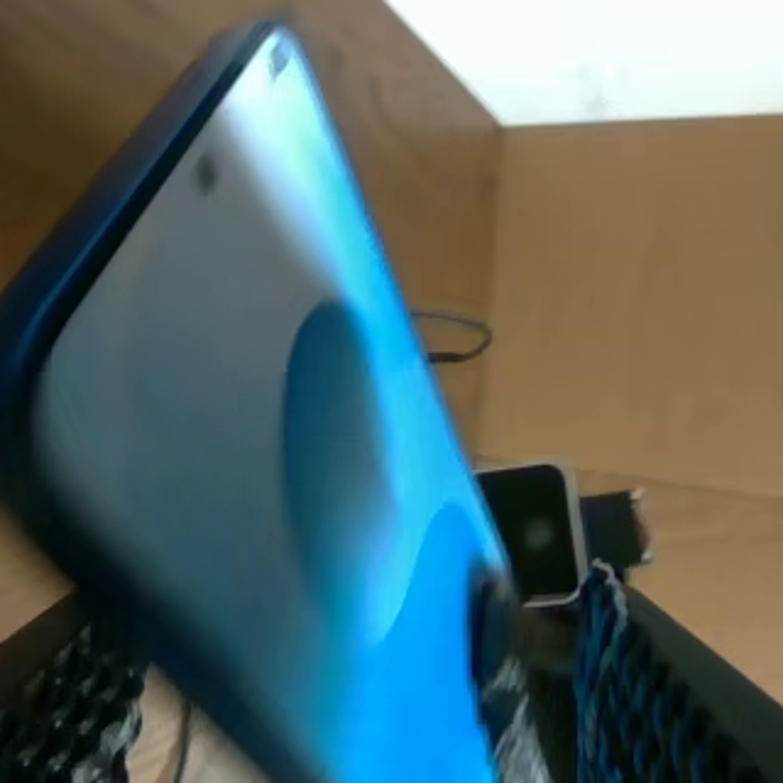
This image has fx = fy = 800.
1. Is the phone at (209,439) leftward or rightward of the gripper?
Left, as far as I can tell.
